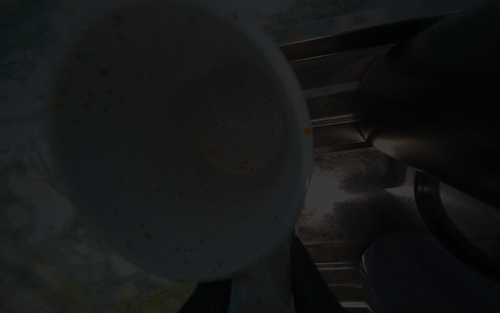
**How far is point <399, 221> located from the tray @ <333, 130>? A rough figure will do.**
10 cm

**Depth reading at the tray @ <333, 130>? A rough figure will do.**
14 cm

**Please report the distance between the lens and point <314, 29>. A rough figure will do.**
12 cm

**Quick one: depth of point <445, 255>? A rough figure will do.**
12 cm

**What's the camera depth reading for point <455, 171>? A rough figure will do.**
7 cm

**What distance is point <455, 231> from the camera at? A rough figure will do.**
11 cm

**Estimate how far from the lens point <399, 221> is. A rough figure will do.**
15 cm

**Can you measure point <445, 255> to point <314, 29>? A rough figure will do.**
17 cm

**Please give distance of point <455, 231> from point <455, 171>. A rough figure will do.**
8 cm

